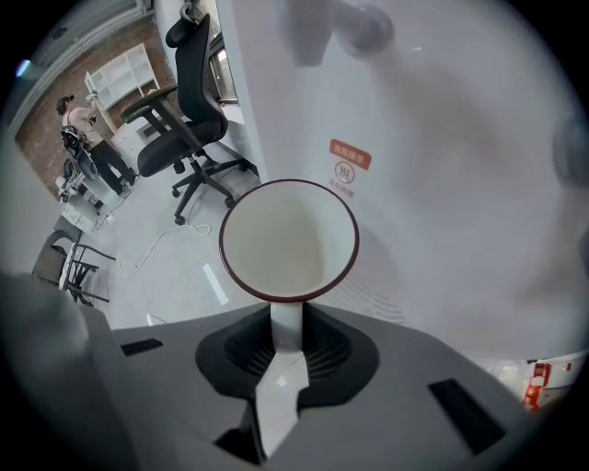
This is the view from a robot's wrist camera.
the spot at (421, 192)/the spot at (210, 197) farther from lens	the spot at (210, 197)
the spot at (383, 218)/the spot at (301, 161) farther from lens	the spot at (301, 161)
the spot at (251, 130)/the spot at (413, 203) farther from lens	the spot at (251, 130)
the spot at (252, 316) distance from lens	7.6 cm
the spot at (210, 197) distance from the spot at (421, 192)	110.8 cm
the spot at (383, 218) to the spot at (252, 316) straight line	11.4 cm
